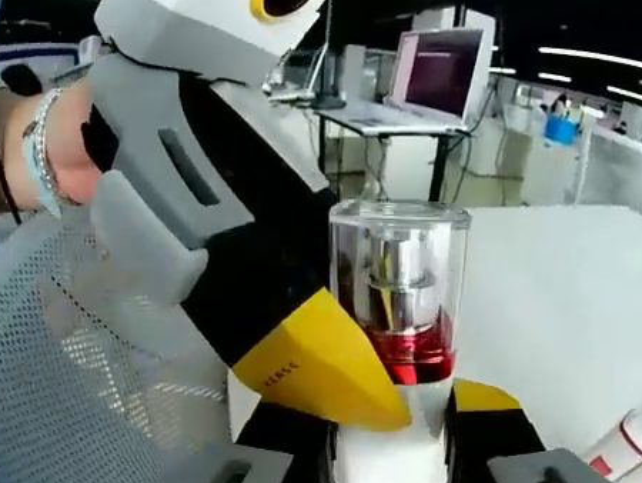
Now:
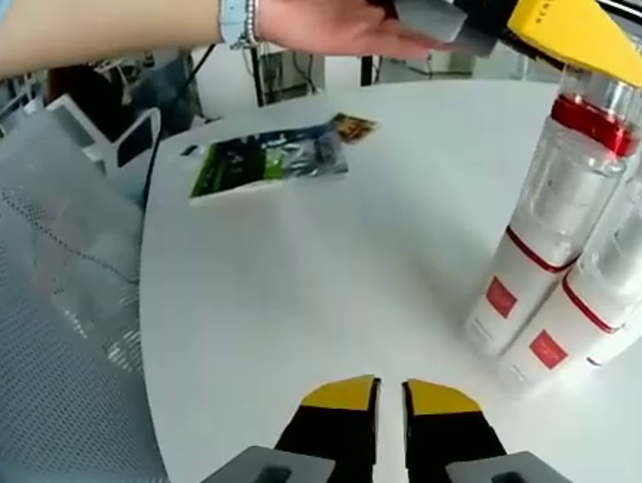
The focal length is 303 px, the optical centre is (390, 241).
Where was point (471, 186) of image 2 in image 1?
[555, 344]
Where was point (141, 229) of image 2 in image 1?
hidden
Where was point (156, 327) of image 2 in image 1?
hidden
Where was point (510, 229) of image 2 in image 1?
[619, 427]
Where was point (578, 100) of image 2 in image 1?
moved
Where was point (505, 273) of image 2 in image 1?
[606, 454]
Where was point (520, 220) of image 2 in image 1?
[629, 423]
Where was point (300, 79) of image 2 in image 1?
[360, 165]
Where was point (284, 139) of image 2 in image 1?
hidden
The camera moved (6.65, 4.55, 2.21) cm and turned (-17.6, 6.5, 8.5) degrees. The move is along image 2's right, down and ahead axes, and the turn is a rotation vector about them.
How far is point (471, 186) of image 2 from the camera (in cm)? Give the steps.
Same point in image 1: (555, 344)
Lens distortion: too large to triangulate
Depth by eye ≈ 27.2 cm
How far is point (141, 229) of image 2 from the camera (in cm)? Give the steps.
Same point in image 1: hidden, so can't triangulate
Depth by eye ≈ 21.3 cm
